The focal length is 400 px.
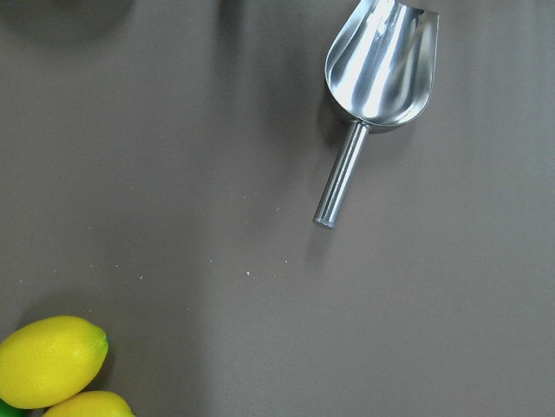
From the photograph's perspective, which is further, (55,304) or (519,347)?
(519,347)

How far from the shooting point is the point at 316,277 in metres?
0.378

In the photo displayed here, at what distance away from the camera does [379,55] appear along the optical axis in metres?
0.369

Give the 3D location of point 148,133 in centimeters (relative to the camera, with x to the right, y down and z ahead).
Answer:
(-12.1, -6.9, 37.3)

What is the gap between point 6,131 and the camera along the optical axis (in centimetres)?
36.4

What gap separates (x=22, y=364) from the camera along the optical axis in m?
0.302

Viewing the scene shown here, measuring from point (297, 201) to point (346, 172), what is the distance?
6.5 cm

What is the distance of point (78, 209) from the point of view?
366 millimetres

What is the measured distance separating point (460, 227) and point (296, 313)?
0.179 meters

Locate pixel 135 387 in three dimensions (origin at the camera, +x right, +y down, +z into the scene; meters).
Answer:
(-0.129, 0.163, 0.363)

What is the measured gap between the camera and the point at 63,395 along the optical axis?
313mm

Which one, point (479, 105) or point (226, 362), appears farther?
point (479, 105)

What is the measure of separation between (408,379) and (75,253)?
33.2 centimetres

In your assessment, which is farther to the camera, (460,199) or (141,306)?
(460,199)

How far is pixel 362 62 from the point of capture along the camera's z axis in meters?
0.362

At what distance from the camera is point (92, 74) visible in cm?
37.1

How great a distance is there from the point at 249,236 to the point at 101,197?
0.139 metres

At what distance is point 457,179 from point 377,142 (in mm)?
86

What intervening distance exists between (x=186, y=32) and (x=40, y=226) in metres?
0.224

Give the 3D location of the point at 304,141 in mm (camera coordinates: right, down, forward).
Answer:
(25, -63, 383)

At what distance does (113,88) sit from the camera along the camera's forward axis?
37.2 cm
